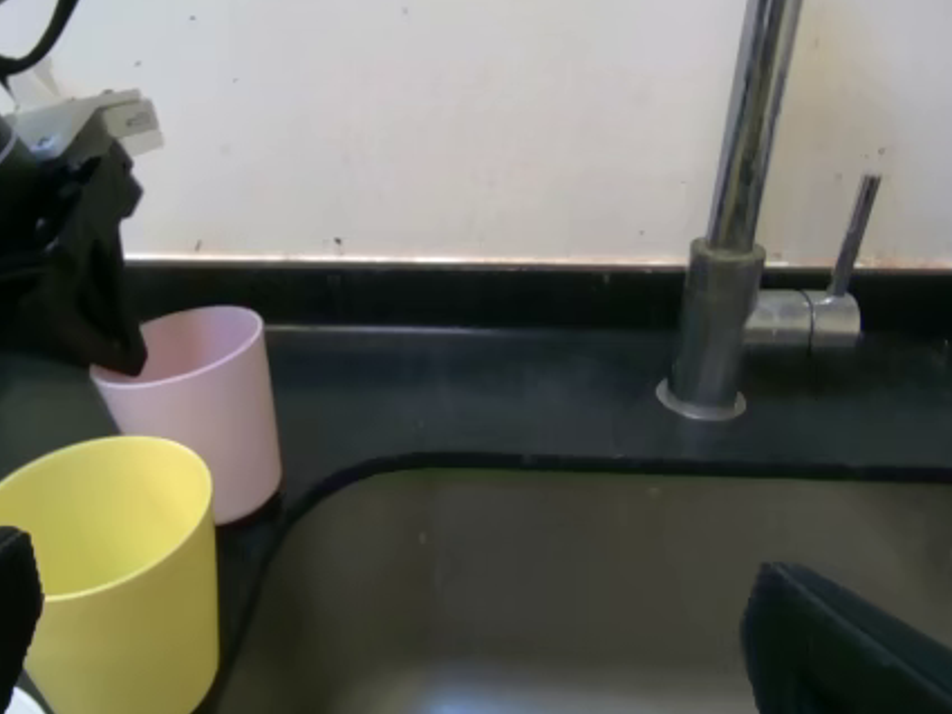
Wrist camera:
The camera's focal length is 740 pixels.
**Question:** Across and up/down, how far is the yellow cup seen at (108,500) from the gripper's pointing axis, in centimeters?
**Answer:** The sideways and vertical offset from the gripper's axis to the yellow cup seen at (108,500) is 10.6 cm to the left and 10.6 cm down.

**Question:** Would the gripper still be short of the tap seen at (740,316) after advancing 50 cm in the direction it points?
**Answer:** no

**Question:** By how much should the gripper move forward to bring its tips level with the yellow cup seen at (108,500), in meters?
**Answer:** 0.135 m from the fingertips.

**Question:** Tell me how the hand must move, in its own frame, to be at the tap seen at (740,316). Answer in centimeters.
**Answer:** The fingertips will meet the tap seen at (740,316) after a gripper-frame move of 17.5 cm to the right, 9.8 cm down and 26.9 cm forward.

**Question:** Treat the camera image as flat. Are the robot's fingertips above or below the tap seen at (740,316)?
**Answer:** The robot's fingertips appear below the tap seen at (740,316) in the camera image.

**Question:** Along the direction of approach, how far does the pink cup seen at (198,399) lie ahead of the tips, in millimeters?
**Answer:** 178 mm.

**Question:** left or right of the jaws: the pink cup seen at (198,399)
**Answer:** From what I can see, left.

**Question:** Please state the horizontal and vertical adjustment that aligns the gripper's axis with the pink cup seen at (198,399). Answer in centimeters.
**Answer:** To center the pink cup seen at (198,399) on the tool axis, the gripper moves 8.2 cm to the left and 9.1 cm down.

